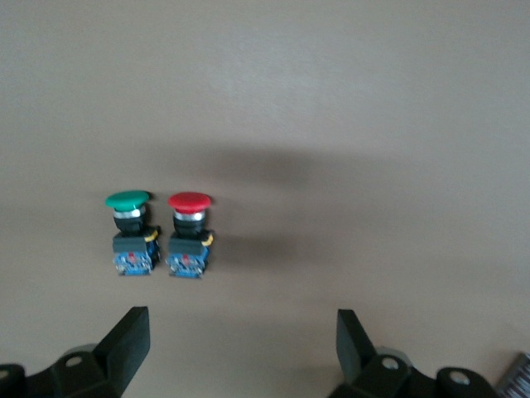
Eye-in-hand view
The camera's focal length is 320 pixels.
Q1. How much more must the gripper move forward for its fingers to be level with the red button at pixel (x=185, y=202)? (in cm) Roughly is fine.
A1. 13 centimeters forward.

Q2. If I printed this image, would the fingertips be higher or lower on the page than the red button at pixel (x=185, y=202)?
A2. In the image, the fingertips appear lower than the red button at pixel (x=185, y=202).

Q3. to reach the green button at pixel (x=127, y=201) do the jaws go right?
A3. No

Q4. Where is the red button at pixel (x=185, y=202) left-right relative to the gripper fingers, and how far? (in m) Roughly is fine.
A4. It's 0.06 meters left.

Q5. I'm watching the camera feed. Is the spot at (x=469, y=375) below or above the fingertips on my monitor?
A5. In the frame, the spot at (x=469, y=375) is below the fingertips.

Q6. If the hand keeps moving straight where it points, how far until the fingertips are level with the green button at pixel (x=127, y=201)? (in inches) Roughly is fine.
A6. 5 inches.

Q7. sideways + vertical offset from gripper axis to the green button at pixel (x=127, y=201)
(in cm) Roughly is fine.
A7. Go 11 centimeters left and 4 centimeters up.

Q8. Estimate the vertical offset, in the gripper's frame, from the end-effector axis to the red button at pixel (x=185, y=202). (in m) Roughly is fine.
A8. Go 0.04 meters up.

